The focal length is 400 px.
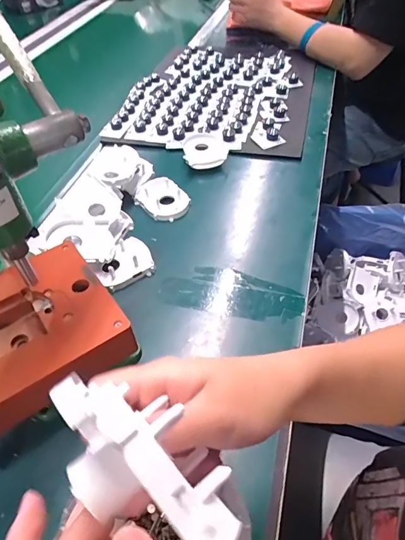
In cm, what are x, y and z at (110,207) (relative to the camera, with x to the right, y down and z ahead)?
(-12.4, -8.5, 53.7)

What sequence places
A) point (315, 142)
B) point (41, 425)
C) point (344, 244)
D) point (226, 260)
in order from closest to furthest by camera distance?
point (41, 425) → point (226, 260) → point (315, 142) → point (344, 244)

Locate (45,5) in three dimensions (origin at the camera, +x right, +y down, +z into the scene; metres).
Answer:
(-0.503, -0.846, 1.267)

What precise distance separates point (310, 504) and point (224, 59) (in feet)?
2.787

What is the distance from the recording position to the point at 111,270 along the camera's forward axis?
48.3cm

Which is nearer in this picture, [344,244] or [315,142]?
[315,142]

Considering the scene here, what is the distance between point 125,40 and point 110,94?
0.235 m

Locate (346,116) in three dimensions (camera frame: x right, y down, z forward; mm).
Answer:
(365, -390, 1008)

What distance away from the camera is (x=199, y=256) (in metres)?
0.515

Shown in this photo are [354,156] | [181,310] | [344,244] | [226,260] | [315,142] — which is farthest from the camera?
[354,156]

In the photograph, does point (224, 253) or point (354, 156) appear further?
point (354, 156)

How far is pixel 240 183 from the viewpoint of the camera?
0.620m

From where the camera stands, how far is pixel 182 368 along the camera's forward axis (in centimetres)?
21.0

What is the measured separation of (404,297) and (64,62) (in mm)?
1344

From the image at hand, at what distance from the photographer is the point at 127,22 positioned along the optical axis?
1416 mm

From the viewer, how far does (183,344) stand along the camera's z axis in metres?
0.433

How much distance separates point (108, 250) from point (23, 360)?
0.616 ft

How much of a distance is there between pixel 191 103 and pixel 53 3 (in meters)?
0.884

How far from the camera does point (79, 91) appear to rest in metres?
1.551

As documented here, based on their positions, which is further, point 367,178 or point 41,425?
point 367,178

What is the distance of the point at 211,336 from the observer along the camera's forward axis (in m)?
0.434

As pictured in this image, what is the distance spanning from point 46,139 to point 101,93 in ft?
4.848

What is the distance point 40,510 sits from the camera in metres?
0.166
